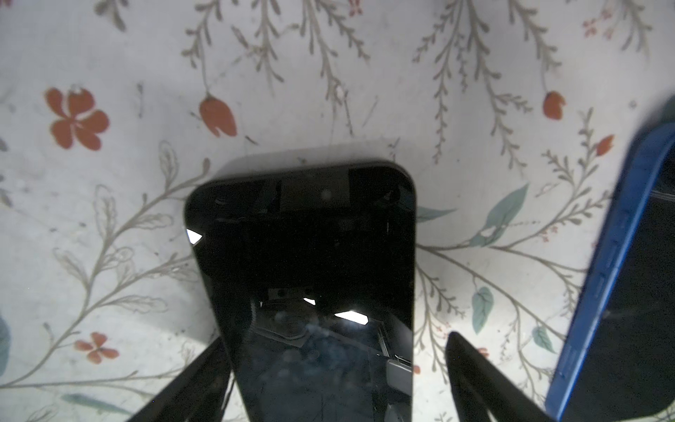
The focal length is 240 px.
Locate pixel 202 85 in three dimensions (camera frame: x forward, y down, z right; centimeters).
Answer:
(6.8, -3.4, -3.9)

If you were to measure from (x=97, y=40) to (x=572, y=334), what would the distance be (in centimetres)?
20.7

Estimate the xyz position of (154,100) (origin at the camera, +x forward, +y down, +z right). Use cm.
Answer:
(6.8, -3.0, -5.3)

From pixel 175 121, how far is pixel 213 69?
0.060 feet

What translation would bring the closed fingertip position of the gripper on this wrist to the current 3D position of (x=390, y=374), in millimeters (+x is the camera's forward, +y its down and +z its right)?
(4, 14, 22)

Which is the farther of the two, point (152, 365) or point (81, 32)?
point (152, 365)

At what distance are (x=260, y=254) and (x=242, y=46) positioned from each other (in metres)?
0.057

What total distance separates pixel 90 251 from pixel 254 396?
7.8cm

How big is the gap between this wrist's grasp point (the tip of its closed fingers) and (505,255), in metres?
0.077

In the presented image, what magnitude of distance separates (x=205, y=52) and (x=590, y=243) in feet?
0.518

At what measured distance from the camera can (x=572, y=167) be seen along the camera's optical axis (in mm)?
89

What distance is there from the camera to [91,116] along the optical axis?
0.068m

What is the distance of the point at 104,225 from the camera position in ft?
0.254

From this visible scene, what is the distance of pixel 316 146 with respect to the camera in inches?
3.02

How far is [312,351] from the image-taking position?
0.091 metres

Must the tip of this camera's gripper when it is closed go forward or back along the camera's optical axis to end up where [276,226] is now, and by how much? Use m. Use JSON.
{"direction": "back", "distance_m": 0.021}

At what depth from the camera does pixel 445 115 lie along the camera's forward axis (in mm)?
79

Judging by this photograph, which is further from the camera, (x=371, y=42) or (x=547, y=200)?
(x=547, y=200)

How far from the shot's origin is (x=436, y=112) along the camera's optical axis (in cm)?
7.8

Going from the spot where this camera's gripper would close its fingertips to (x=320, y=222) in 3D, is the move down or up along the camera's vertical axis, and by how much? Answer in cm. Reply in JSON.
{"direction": "up", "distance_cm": 4.7}

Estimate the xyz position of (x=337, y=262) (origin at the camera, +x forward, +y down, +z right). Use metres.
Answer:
(0.079, 0.016, 0.000)

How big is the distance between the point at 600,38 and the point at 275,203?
116mm

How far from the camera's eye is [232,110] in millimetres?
71

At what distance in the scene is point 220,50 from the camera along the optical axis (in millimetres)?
67

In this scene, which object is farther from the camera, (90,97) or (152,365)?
(152,365)
